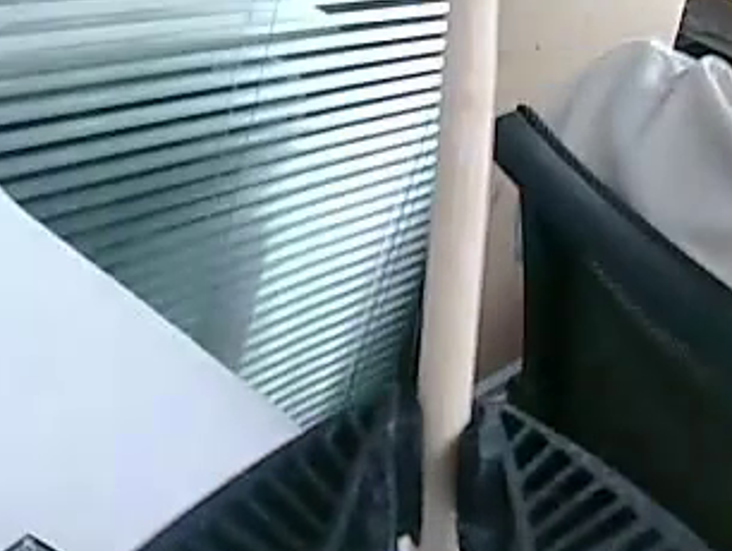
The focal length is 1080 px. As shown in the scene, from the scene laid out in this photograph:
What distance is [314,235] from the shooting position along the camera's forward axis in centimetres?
122.4

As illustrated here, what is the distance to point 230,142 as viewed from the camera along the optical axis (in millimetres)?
1071

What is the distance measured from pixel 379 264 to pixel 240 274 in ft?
0.76

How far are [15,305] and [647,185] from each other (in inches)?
13.56

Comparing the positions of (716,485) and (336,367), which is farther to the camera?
(336,367)

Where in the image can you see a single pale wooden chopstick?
(460, 147)

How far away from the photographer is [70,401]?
0.56 m

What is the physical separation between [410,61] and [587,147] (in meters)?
0.70

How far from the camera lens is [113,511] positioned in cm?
50.6

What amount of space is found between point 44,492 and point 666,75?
358 millimetres

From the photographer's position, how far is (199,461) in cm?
54.3

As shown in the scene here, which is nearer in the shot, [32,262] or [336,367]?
[32,262]

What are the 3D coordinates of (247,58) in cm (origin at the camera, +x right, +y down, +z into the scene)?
(-11.2, -20.6, 103.9)

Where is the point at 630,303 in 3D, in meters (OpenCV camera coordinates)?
(0.120, 0.013, 0.483)

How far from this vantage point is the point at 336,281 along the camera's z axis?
129.0 centimetres

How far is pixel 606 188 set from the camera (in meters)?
0.49

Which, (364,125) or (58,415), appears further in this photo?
(364,125)

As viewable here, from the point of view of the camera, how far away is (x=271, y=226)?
45.82 inches
